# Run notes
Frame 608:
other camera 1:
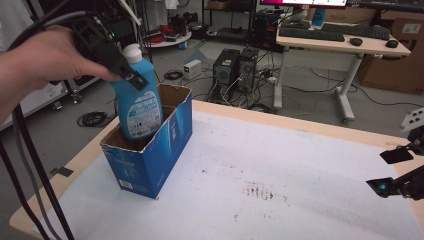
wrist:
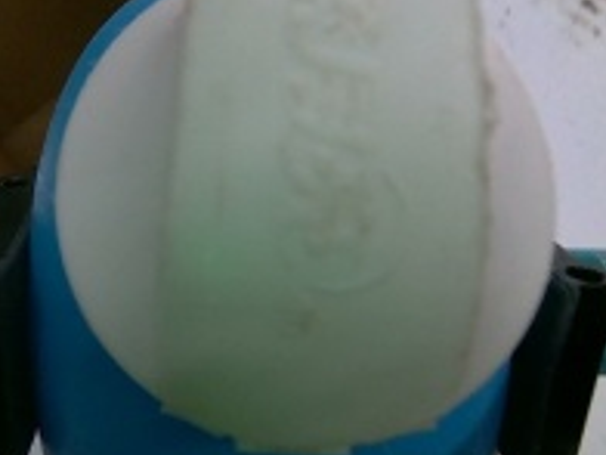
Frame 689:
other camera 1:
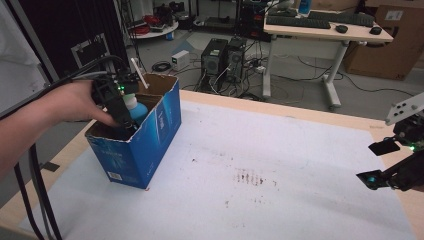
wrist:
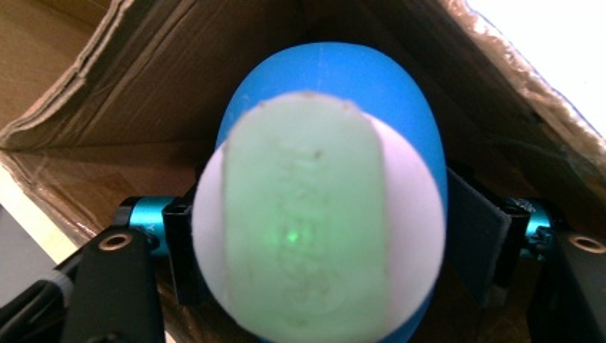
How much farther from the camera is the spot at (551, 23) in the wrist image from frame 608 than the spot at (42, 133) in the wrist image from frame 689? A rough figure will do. 13 in
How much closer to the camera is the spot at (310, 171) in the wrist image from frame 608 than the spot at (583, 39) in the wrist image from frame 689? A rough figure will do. 6 in
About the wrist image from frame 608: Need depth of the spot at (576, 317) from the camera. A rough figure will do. approximately 3 in
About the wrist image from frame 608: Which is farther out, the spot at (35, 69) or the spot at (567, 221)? the spot at (567, 221)
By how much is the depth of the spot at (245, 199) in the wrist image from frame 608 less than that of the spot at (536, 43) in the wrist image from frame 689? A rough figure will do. 6 in
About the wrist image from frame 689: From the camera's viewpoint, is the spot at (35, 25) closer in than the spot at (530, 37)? yes
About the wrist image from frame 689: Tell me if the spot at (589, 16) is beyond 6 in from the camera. yes
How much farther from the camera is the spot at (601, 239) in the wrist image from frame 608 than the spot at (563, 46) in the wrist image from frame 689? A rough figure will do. 7 in
